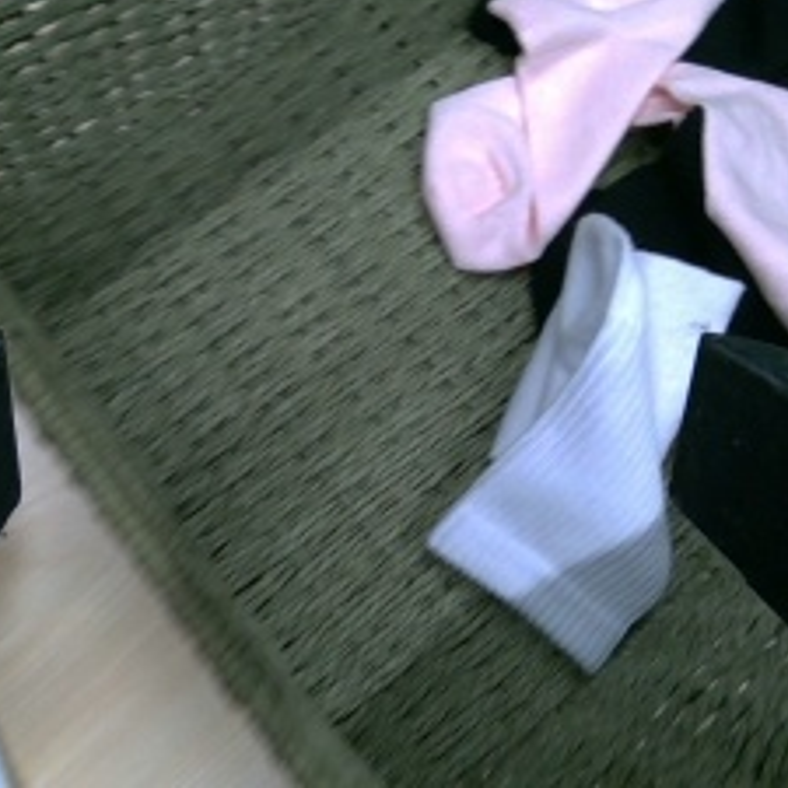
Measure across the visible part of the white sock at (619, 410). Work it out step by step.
Actual span ~ 12.4 cm
Endpoints: (523, 613), (689, 265)
Apparent span = sqrt((689 - 523)**2 + (613 - 265)**2) = 386 px
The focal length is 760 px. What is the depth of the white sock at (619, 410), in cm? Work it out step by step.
Distance from the camera = focal length * actual span / apparent span = 760 * 12.4 / 386 = 24.4 cm
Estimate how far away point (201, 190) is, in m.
0.289
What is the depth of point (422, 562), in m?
0.262
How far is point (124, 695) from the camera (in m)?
0.253
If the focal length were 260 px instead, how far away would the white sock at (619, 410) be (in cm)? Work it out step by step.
Distance from the camera = focal length * actual span / apparent span = 260 * 12.4 / 386 = 8.4 cm
